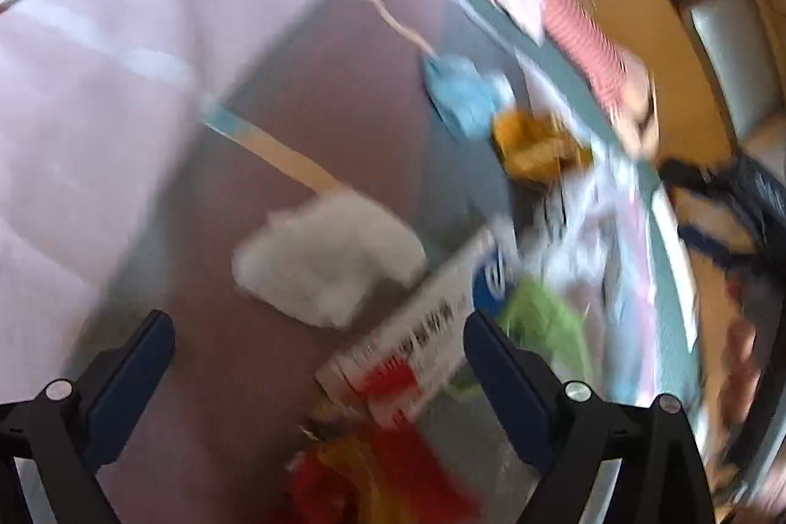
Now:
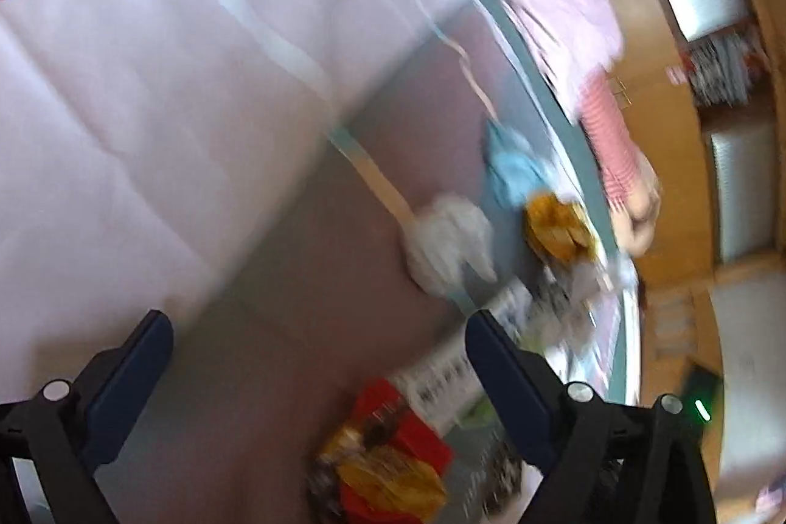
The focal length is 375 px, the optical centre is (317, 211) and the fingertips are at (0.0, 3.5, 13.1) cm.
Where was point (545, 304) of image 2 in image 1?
[543, 231]
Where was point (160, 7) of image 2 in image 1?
[20, 64]
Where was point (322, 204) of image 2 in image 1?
[206, 193]
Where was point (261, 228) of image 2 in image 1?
[137, 233]
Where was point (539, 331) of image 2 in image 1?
[541, 262]
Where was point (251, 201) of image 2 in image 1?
[124, 209]
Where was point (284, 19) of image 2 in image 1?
[144, 31]
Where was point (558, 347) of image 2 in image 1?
[572, 274]
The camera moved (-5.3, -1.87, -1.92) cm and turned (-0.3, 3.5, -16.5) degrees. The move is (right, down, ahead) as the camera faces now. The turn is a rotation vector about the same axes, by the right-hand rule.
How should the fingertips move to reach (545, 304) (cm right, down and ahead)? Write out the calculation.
Same point in image 1: (543, 231)
Lens distortion: too large to triangulate
Estimated depth ~ 26.2 cm
Right of the camera ~ 19.0 cm
Down from the camera ~ 7.8 cm
Offset = (right, down, depth) - fingertips = (19.0, 7.8, 26.2) - (0.0, 3.5, 13.1) = (19.0, 4.3, 13.1) cm
Would the fingertips close on that exact spot? no
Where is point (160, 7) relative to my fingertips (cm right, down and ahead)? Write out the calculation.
Same point in image 1: (20, 64)
Lens distortion: too large to triangulate
Estimated depth ~ 13.5 cm
Right of the camera ~ -6.8 cm
Down from the camera ~ -8.8 cm
Offset = (right, down, depth) - fingertips = (-6.8, -8.8, 13.5) - (0.0, 3.5, 13.1) = (-6.8, -12.3, 0.4) cm
Would the fingertips close on that exact spot? no
